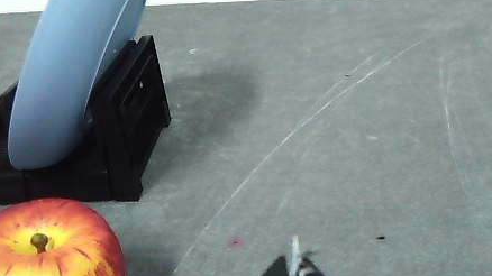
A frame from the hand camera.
1. Which side of the frame should the arm head for if it wants to touch the apple at pixel (x=42, y=267): left or right?
left
2. If x were measured rightward from the left edge, which of the apple at pixel (x=42, y=267) and the image centre would have the higher x, the centre or the object?
the centre
